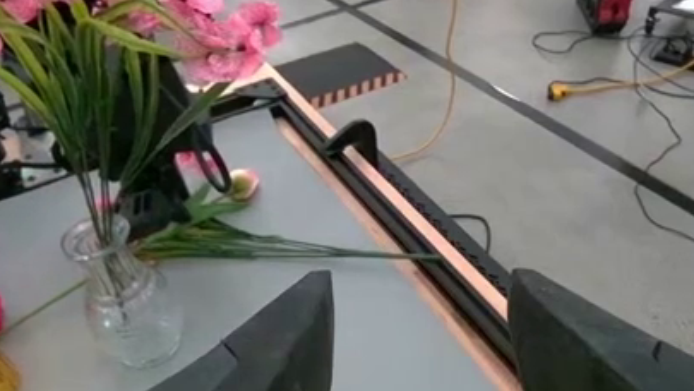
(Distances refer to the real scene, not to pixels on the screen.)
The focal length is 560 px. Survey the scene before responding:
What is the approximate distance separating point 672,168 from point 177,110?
199.7cm

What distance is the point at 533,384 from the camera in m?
0.090

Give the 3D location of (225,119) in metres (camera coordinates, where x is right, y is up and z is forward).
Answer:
(-0.166, 0.104, 0.770)

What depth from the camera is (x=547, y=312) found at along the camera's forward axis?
8.4cm

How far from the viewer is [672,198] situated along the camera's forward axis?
5.972 feet

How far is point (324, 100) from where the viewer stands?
99.46 inches

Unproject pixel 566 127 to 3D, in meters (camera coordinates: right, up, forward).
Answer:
(0.882, 0.272, 2.197)

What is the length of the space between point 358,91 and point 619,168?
3.839 ft

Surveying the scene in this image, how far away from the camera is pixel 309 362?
0.081m

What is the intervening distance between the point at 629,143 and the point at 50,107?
2.162 metres

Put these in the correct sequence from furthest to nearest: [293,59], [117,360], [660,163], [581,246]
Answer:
[293,59] > [660,163] > [581,246] > [117,360]

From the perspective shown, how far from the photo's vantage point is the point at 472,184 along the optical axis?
197.7cm

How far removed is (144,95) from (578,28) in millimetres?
2952

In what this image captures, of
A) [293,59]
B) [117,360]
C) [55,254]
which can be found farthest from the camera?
[293,59]

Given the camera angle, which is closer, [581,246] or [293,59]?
[581,246]

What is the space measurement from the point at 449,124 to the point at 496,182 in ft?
1.355

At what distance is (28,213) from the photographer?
0.644m

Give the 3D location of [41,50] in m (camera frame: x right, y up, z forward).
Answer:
(-0.162, 0.077, 0.300)

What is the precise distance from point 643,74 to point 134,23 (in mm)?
2643

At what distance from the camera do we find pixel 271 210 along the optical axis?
61.8 centimetres

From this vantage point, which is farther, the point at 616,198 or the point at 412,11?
the point at 412,11

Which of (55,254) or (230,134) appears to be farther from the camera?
(230,134)

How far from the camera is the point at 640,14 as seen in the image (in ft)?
9.561
